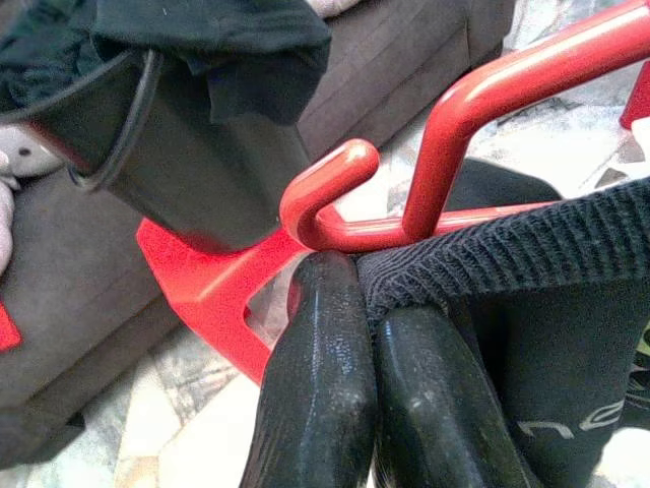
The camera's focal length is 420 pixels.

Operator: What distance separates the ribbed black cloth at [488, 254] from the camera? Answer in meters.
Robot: 0.062
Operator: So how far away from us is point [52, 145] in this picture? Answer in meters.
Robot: 0.390
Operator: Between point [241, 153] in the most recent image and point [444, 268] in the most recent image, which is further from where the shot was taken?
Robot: point [241, 153] in the most recent image
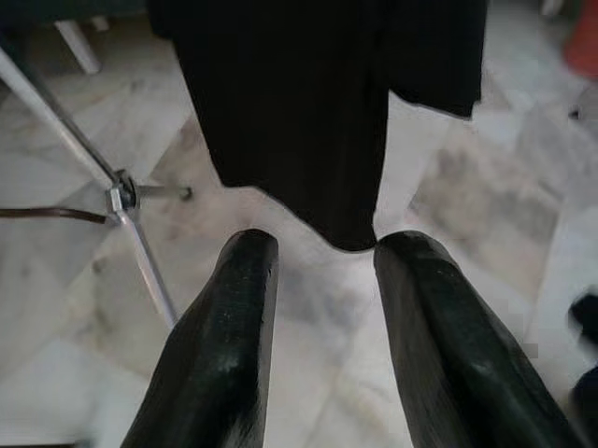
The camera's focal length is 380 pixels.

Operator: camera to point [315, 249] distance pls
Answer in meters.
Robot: 0.794
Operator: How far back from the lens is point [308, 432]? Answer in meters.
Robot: 0.610
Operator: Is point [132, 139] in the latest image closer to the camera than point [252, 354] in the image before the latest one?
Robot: no
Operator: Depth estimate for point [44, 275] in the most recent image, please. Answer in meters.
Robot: 0.805
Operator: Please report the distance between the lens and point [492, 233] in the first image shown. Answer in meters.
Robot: 0.062
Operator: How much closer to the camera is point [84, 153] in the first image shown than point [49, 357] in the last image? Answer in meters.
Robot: 0.329
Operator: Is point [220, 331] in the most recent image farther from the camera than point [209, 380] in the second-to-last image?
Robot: no
